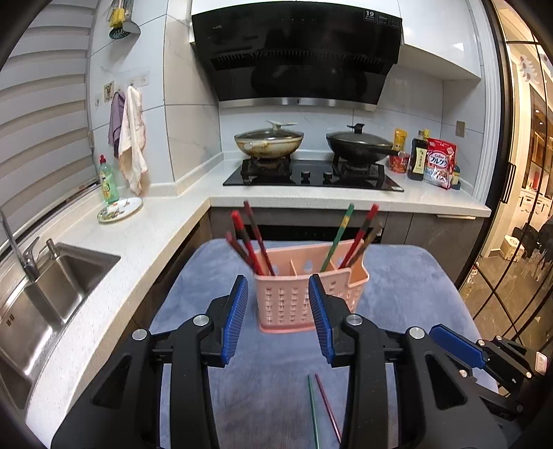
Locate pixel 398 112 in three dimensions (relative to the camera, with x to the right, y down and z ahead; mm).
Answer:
(742, -684, 1020)

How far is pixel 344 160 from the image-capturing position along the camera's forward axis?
39.70 inches

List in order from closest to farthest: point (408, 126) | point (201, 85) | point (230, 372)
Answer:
point (230, 372), point (201, 85), point (408, 126)

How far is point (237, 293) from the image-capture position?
10.1cm

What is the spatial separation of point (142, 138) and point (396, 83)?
1.367 metres

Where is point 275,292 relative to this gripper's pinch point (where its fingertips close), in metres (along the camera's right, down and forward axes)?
(-0.002, 0.061, 0.162)

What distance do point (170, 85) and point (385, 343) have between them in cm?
88.7

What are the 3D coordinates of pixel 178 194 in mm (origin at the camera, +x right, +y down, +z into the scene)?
(-384, -117, 761)

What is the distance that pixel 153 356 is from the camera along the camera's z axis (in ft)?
0.196

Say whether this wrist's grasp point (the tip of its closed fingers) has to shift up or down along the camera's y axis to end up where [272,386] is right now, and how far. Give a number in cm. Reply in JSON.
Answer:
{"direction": "down", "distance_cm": 21.3}

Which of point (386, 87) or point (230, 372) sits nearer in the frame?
point (230, 372)

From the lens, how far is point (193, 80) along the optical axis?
29.54 inches

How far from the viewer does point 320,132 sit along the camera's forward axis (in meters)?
1.145

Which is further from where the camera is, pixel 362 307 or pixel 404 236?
pixel 404 236

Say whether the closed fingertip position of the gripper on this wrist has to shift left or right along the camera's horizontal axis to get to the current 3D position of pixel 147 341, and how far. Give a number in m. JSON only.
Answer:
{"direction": "left", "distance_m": 0.049}

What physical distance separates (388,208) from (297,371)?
64.6 centimetres

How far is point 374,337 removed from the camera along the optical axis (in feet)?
0.205

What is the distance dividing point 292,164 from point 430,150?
76.8 cm

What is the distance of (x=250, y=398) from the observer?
237 millimetres

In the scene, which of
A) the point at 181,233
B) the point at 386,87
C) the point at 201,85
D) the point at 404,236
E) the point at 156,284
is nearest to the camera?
the point at 156,284

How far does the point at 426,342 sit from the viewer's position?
54mm

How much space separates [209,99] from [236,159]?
415 mm

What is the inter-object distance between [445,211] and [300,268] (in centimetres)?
75.6

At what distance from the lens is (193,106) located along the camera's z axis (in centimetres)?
80.2

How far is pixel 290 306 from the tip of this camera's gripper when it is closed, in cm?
20.3

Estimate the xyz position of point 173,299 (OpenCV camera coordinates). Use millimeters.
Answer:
(-224, 163, 401)

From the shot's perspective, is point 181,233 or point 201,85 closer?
point 181,233
